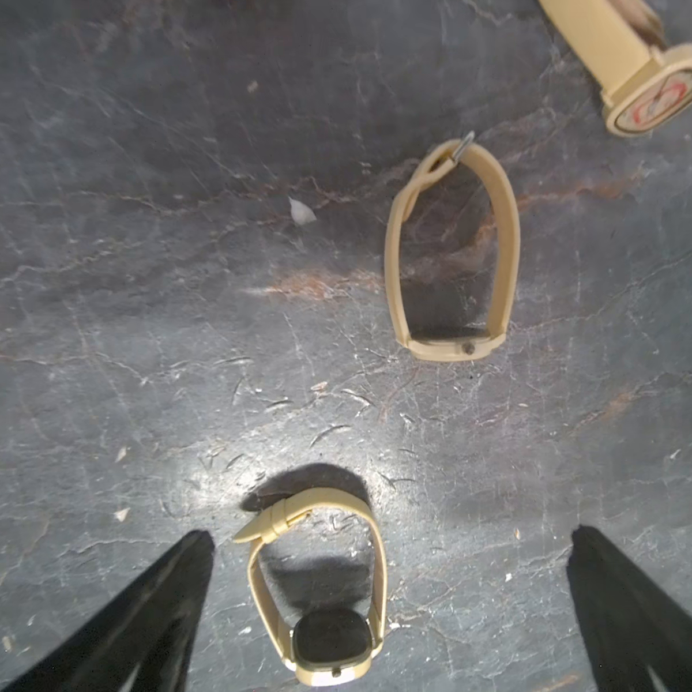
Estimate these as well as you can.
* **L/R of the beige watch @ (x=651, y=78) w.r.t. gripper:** right
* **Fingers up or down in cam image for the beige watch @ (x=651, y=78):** up
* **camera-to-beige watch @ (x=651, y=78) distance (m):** 0.113
